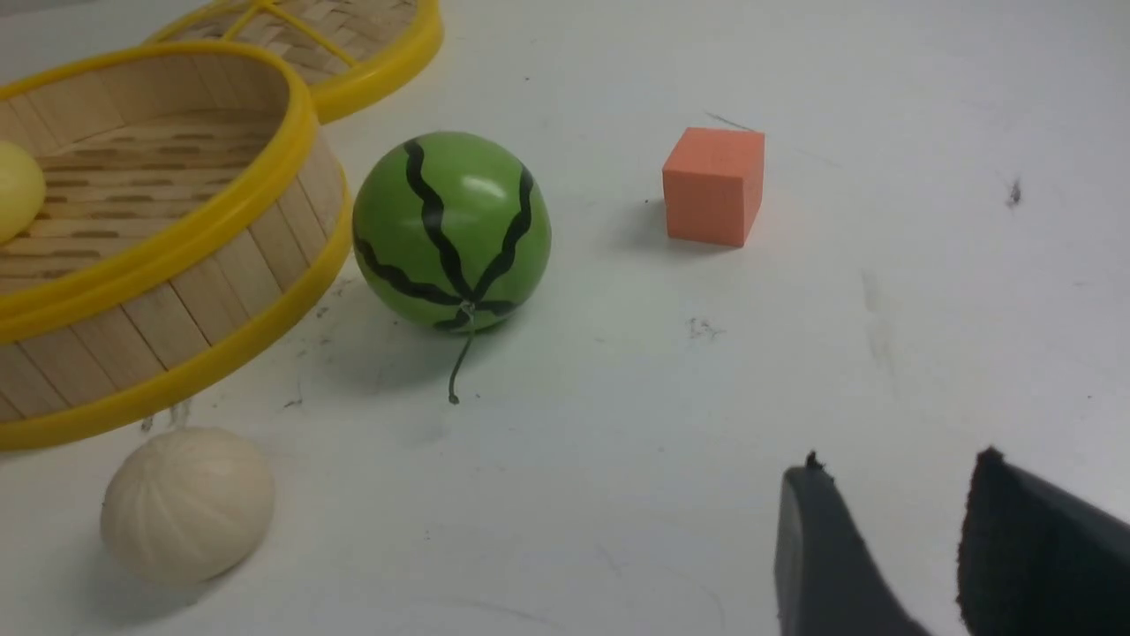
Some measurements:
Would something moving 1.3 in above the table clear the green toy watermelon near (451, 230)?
no

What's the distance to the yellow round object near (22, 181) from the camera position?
The yellow round object near (22, 181) sits 14.8 in from the camera.

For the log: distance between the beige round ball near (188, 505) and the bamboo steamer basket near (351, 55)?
The beige round ball near (188, 505) and the bamboo steamer basket near (351, 55) sit about 13.5 in from each other.

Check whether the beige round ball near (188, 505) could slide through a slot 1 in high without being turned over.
no

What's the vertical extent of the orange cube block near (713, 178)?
The orange cube block near (713, 178) stands 1.4 in high.

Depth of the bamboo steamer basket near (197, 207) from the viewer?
In this image, the depth of the bamboo steamer basket near (197, 207) is roughly 14.9 in.

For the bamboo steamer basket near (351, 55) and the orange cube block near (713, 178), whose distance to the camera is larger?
Measured from the camera, the farther of the bamboo steamer basket near (351, 55) and the orange cube block near (713, 178) is the bamboo steamer basket.

